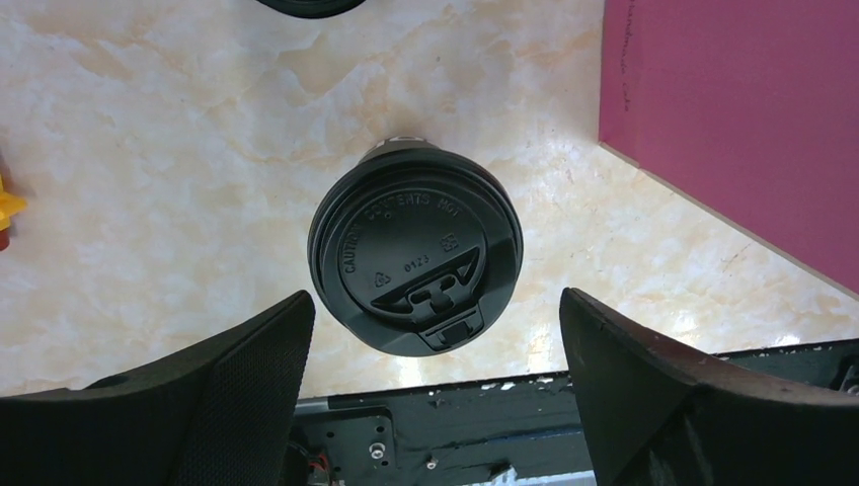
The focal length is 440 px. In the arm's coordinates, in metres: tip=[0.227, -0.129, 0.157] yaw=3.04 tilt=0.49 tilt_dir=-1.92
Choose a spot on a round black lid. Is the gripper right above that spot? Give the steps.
Round black lid: at (415, 242)
Going straight down, the gripper lands at: (429, 272)
Offset right in the image ≈ -0.004 m
Offset up in the image ≈ 0.014 m
Image right, in the arm's axes = (cos(yaw), sin(yaw)) = (cos(3.04), sin(3.04)) = (-0.995, 0.101)
Image up, in the arm's axes = (-sin(yaw), cos(yaw)) = (-0.101, -0.995)
Move = offset right × image right + offset up × image up = -0.004 × (-0.995, 0.101) + 0.014 × (-0.101, -0.995) = (0.003, -0.014) m
Target = tip + move = (0.227, -0.129) + (0.003, -0.014) = (0.230, -0.143) m
Length of the move = √(0.003² + (-0.014)²) = 0.014 m
Lined up (within 0.02 m)? 0.014 < 0.02, so yes
